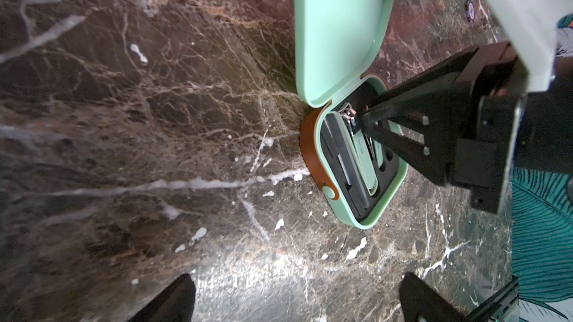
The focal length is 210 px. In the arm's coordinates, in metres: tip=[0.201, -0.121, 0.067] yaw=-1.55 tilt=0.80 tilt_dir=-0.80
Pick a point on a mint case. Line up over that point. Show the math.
Mint case: pixel (345, 216)
Going straight down, the gripper lands at: (245, 249)
Gap right in the image ≈ 0.075 m
Gap up in the image ≈ 0.013 m
Image right, in the arm's axes = (cos(yaw), sin(yaw)) = (cos(-1.55), sin(-1.55)) = (0.021, -1.000)
Image up, in the arm's axes = (-sin(yaw), cos(yaw)) = (1.000, 0.021)
Move = gap right × image right + gap up × image up = 0.075 × (0.021, -1.000) + 0.013 × (1.000, 0.021) = (0.015, -0.075) m
Goal = tip + move = (0.201, -0.121) + (0.015, -0.075) = (0.216, -0.196) m
Length of the move = √(0.015² + (-0.075)²) = 0.076 m
Lined up already (within 0.02 m)? 0.076 ≥ 0.02, so no
